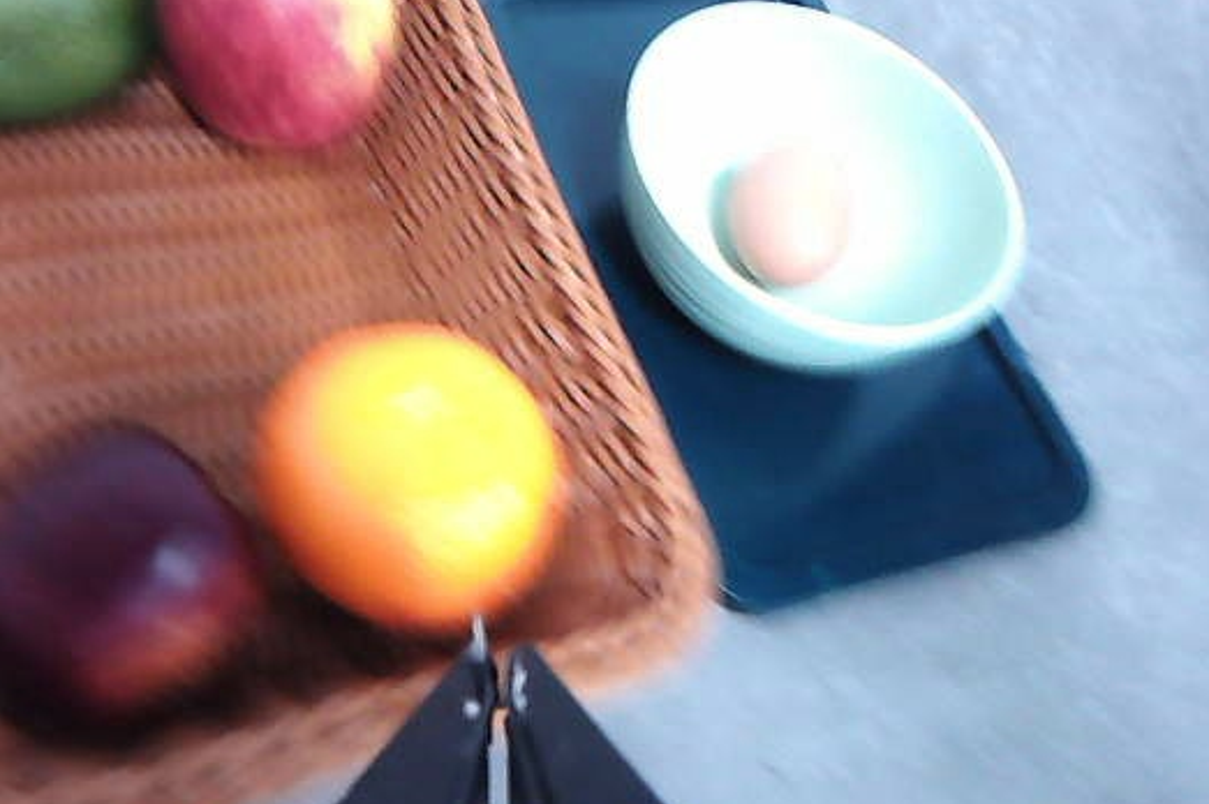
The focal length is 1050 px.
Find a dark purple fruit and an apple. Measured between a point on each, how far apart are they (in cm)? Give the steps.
Dark purple fruit: at (107, 581), depth ≈ 22.2 cm
Apple: at (276, 5), depth ≈ 29.8 cm
Offset in the image plane ≈ 15.3 cm
Depth offset = 29.8 - 22.2 = 7.6 cm
Straight-line distance = √(offset in the image plane² + depth offset²) = √(15.3² + 7.6²) = 17.1 cm
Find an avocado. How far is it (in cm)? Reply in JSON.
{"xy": [3, 17], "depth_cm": 29.5}
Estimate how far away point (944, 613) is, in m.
0.350
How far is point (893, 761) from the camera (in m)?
0.321
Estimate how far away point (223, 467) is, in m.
0.302
